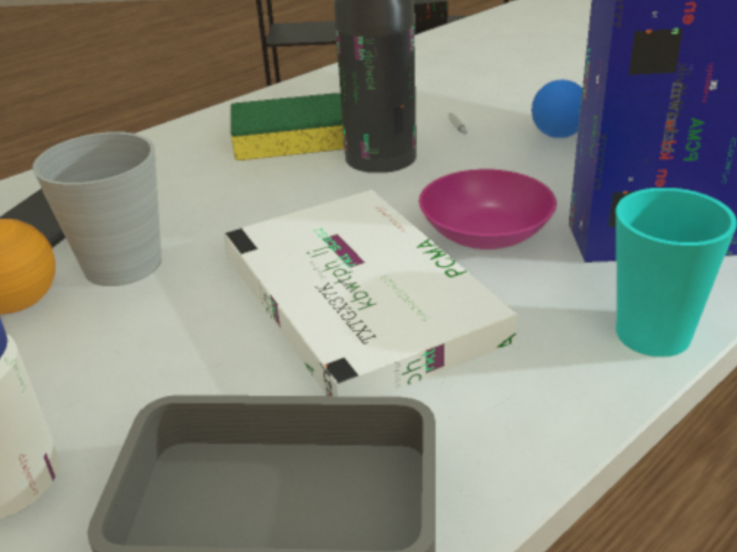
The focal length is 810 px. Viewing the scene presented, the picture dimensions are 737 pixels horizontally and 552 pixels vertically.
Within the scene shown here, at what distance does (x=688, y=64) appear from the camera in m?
0.525

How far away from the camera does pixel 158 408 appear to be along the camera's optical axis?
45.4 centimetres

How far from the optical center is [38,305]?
603 mm

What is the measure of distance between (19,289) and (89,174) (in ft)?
0.374

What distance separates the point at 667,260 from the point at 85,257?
409mm

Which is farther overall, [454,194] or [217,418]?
[454,194]

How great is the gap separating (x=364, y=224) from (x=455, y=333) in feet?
0.500

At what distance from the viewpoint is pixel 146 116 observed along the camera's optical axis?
2.699 metres

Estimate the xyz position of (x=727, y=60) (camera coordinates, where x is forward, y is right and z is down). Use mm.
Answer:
(524, 235, -141)

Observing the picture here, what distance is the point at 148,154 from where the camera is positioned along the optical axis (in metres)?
0.612

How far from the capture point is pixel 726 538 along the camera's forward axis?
1.220m

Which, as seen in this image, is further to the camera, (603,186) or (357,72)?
(357,72)

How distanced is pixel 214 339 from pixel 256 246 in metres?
0.087

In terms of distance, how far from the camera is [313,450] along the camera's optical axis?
464 millimetres

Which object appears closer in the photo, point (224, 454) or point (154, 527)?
point (154, 527)

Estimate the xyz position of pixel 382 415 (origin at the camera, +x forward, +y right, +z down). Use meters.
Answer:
(0.451, 0.008, 0.078)

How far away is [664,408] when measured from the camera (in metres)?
0.483
